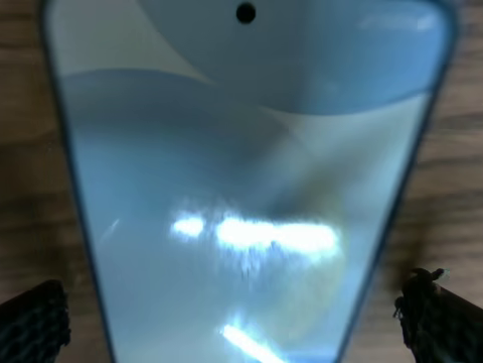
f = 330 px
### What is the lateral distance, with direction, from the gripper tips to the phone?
0.5 centimetres right

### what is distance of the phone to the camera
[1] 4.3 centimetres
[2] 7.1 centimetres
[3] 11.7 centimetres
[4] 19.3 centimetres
2

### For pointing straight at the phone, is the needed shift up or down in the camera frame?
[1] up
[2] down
1

